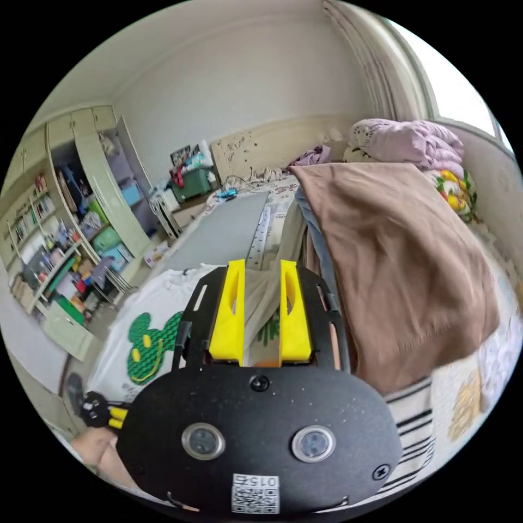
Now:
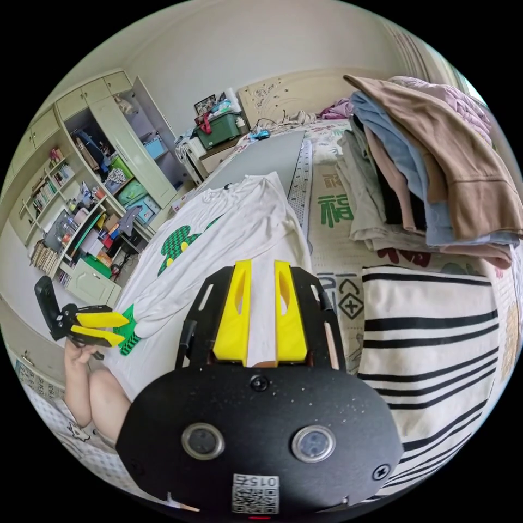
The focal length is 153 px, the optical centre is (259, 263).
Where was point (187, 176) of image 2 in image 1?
[160, 225]
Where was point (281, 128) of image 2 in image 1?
[248, 186]
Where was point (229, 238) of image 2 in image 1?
hidden
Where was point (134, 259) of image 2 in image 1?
[105, 306]
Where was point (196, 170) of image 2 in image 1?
[168, 222]
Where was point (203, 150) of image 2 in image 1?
[176, 203]
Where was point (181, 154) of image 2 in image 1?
[154, 206]
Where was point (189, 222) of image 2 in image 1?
[151, 309]
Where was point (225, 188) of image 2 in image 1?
[183, 273]
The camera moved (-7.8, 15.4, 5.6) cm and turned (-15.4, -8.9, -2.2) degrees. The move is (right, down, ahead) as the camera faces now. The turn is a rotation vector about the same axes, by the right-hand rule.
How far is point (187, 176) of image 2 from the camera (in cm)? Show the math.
Same point in image 1: (160, 225)
Lens distortion: too large to triangulate
Depth ≈ 231.1 cm
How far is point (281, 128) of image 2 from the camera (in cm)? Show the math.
Same point in image 1: (248, 186)
Lens distortion: too large to triangulate
Depth ≈ 105.0 cm
